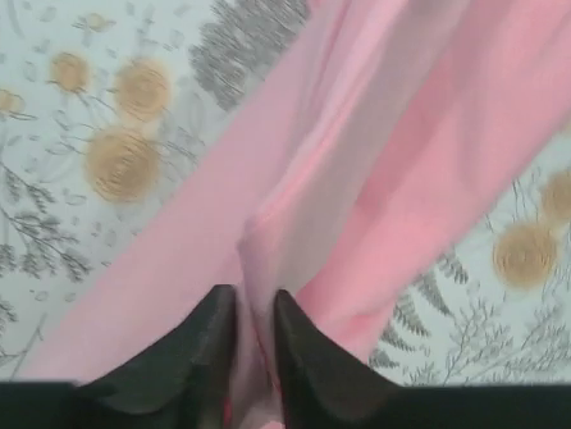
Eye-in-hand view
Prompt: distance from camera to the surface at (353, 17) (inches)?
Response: about 10.7 in

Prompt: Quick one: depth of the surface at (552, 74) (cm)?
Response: about 29.2 cm

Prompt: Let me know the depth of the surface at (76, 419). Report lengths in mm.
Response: about 31 mm

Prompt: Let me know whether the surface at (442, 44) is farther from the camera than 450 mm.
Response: no

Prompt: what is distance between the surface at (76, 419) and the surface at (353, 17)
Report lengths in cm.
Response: about 27.1 cm

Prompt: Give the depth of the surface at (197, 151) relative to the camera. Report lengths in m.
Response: about 0.273 m

